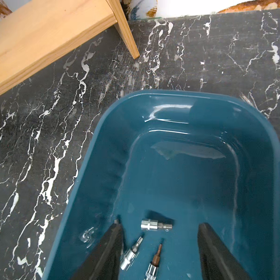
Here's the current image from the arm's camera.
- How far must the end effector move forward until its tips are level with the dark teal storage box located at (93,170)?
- 0.070 meters
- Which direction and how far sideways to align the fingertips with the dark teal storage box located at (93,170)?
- 0.071 meters left
